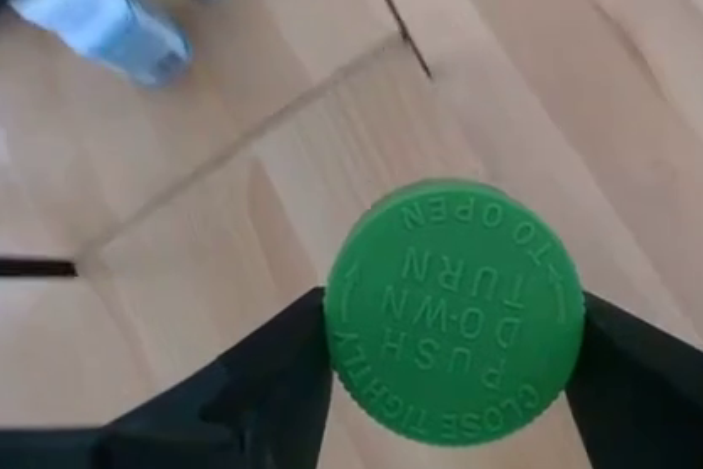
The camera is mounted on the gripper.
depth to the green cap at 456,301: 3.7 inches
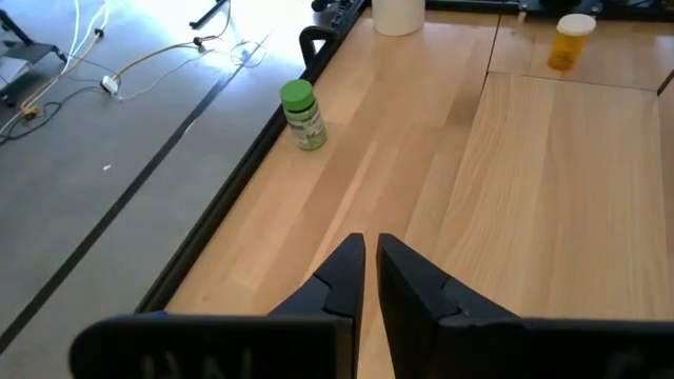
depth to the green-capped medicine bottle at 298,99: 17.5 inches
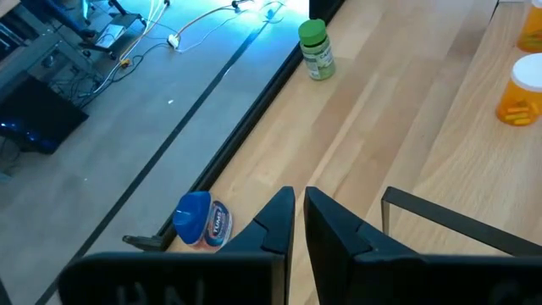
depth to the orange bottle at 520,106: 11.4 inches
